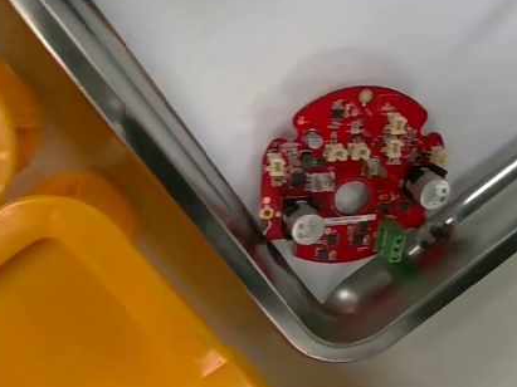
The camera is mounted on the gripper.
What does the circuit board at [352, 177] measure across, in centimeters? Around 8.6 centimeters across.
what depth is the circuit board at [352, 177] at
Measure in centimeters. Depth: 23.2 centimeters.
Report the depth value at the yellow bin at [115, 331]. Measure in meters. Depth: 0.240 meters.
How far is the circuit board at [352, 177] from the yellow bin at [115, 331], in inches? I get 5.4 inches.
